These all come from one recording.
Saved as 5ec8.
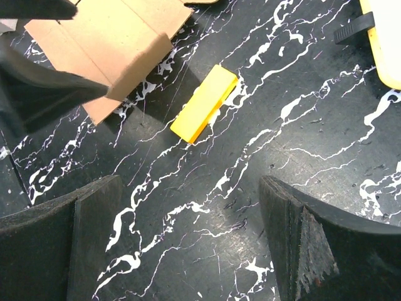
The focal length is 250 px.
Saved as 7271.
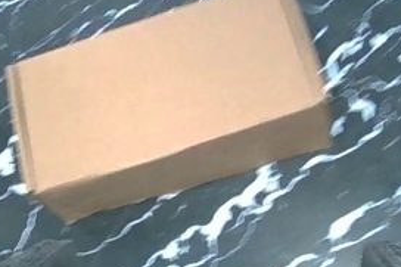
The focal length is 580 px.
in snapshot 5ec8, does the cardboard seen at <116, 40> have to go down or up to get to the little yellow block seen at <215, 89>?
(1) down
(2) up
(1) down
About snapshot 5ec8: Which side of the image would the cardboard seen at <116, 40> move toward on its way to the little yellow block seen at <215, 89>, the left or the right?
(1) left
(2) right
(2) right
